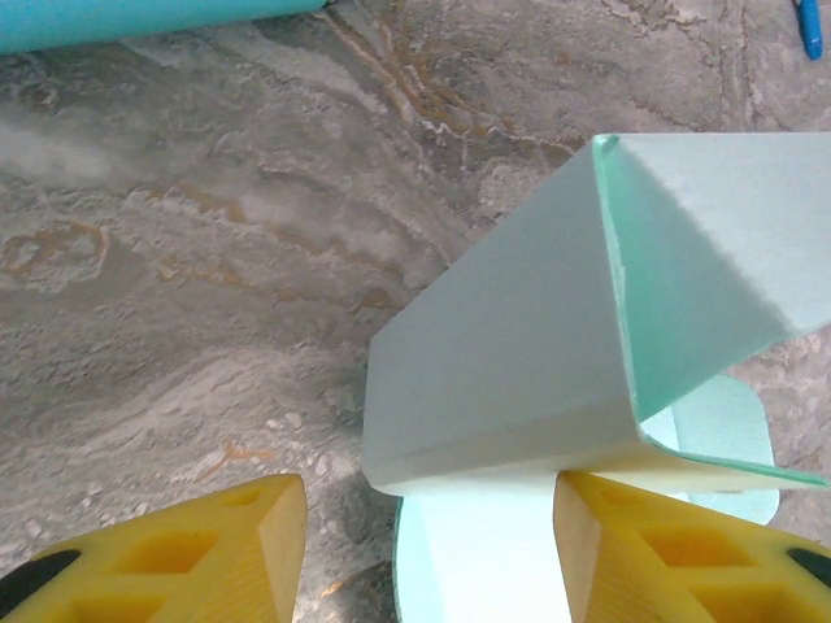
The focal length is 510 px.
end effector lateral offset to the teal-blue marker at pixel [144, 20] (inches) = left 2.7
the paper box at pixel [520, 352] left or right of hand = right
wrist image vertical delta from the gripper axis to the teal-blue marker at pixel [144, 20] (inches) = up 3.3
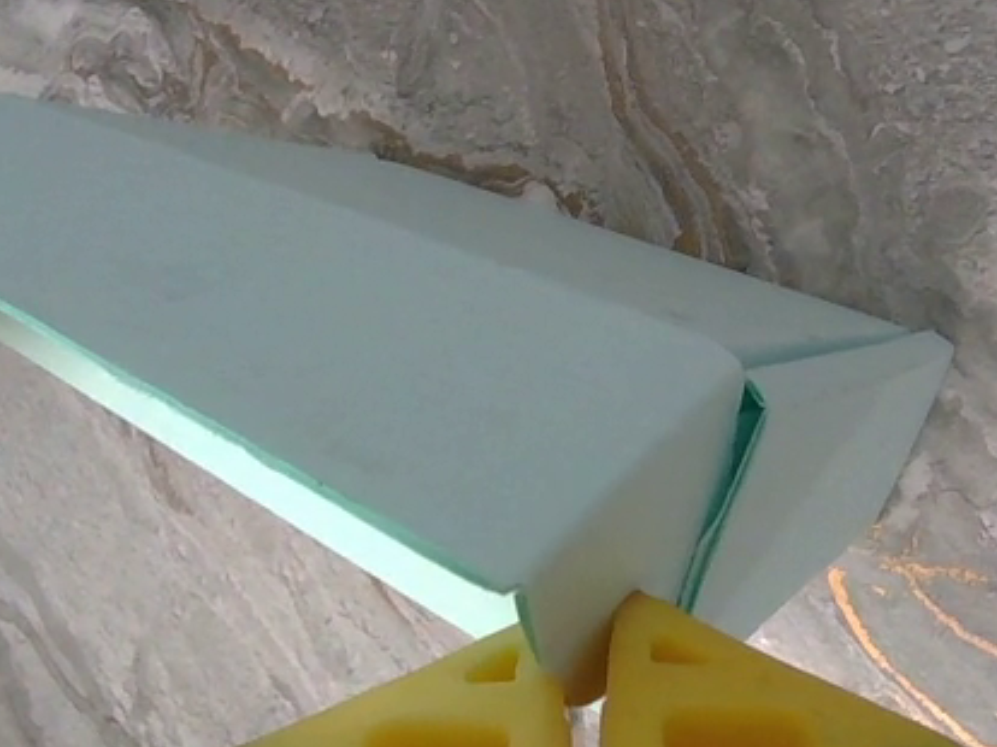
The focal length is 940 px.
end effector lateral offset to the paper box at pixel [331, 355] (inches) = left 1.1
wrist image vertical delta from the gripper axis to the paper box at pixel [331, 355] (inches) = up 0.9
